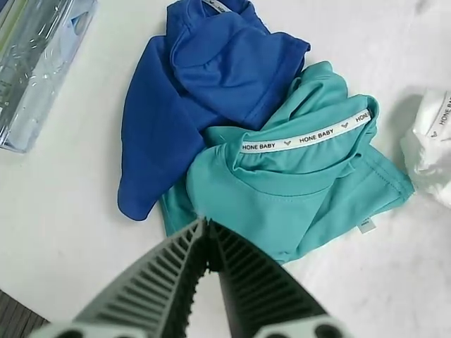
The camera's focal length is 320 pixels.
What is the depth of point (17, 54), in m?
0.358
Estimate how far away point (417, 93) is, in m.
0.298
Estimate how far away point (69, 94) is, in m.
0.389
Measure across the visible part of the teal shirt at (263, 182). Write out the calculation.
Real size ~ 21.9 cm
Edges: (168, 232), (375, 125)
Size in pixels = sqrt((375 - 168)**2 + (232 - 125)**2) = 233 px
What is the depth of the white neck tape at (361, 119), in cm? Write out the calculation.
Real size ~ 10.9 cm
Edges: (243, 152), (371, 119)
Size in pixels = sqrt((371 - 243)**2 + (152 - 119)**2) = 132 px
Depth = focal length * real size / size in pixels = 320 * 10.9 / 132 = 26.4 cm
